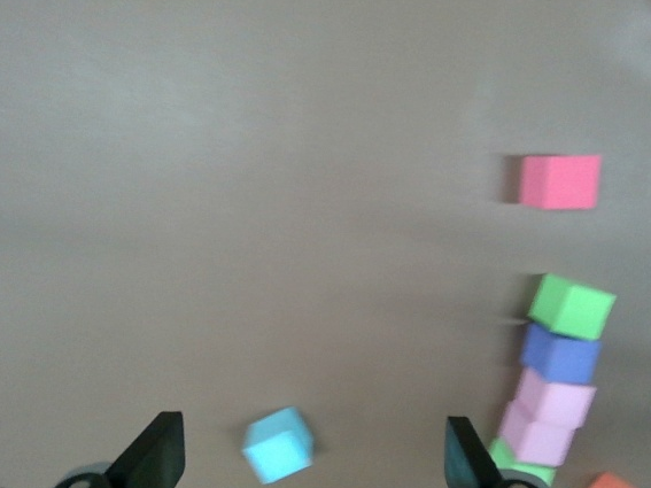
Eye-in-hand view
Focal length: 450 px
(1) need width of the red-pink cube at pixel (x=560, y=180)
I need it in cm. Digits only.
Solution: 6.1
(2) How long is the red-pink cube at pixel (x=560, y=180) physically? I need it in cm. Digits only.
Solution: 9.0
(3) Say the depth of the light blue cube at pixel (x=279, y=444). I need it in cm. Digits only.
Solution: 55.7
(4) I'd like the distance from the camera to the red-pink cube at pixel (x=560, y=180). I need it in cm. Digits only.
Solution: 50.3
